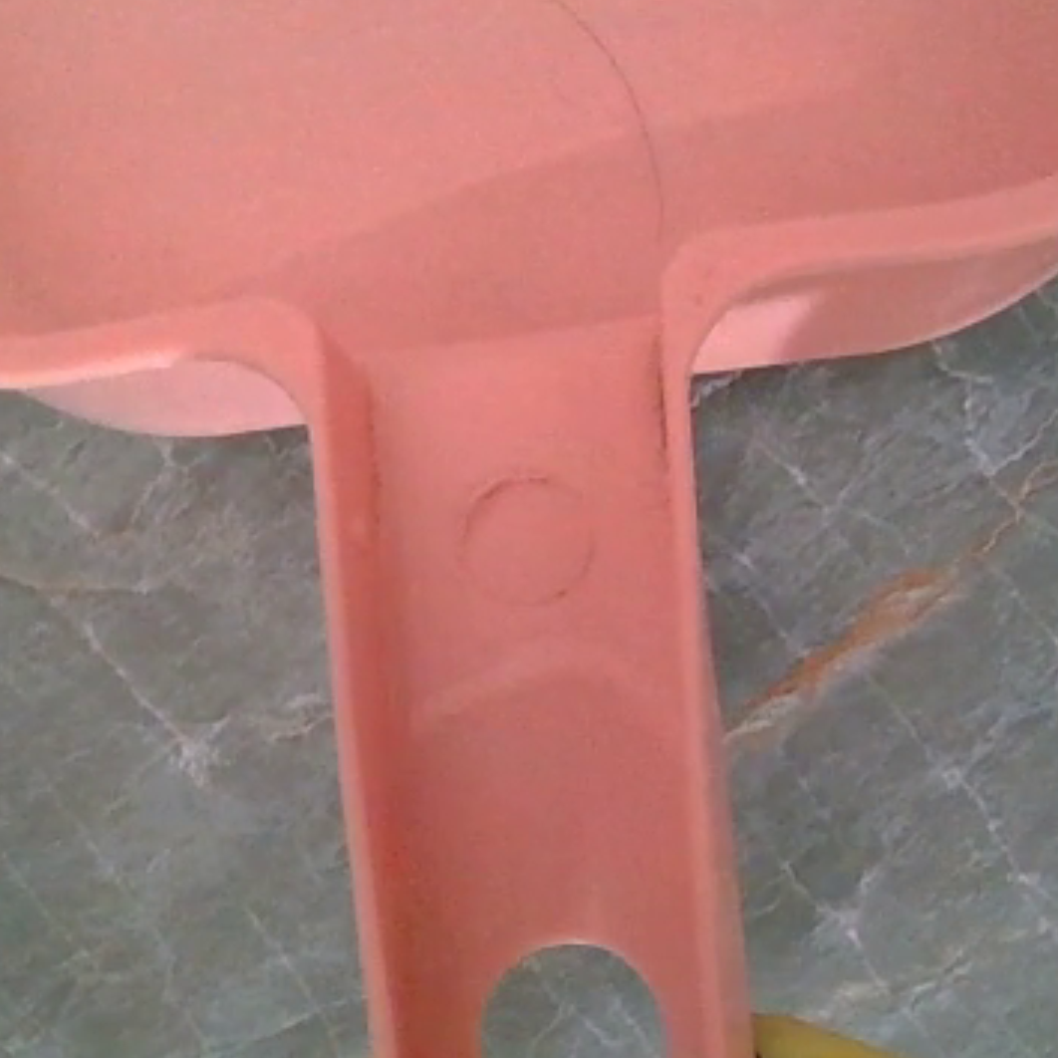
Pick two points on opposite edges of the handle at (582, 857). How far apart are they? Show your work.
Real size ≈ 2.5 cm
Edge pixels: (356, 880), (731, 843)
Size in pixels = sqrt((731 - 356)^2 + (880 - 843)^2) = 377 px
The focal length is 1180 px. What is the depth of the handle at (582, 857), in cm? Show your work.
Distance from the camera = focal length * real size / size in pixels = 1180 * 2.5 / 377 = 7.8 cm
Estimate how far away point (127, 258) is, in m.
0.117
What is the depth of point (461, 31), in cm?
11.6
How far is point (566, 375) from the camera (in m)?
0.084
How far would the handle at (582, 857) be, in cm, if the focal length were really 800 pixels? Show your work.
Distance from the camera = focal length * real size / size in pixels = 800 * 2.5 / 377 = 5.3 cm
